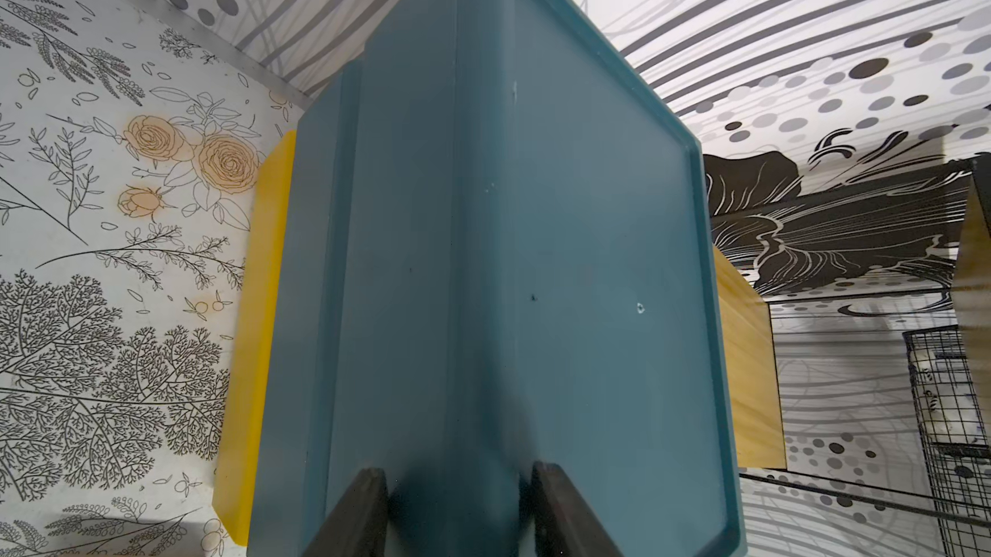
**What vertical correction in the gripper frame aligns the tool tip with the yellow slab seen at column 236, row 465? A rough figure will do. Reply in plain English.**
The TCP, moving up or down in the tool frame to center on the yellow slab seen at column 236, row 465, needs to go 0.09 m down.

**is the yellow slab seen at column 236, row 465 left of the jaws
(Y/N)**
Y

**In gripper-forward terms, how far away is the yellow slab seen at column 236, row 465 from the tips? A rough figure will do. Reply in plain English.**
The gripper's remaining advance to be level with the yellow slab seen at column 236, row 465 is 0.07 m.

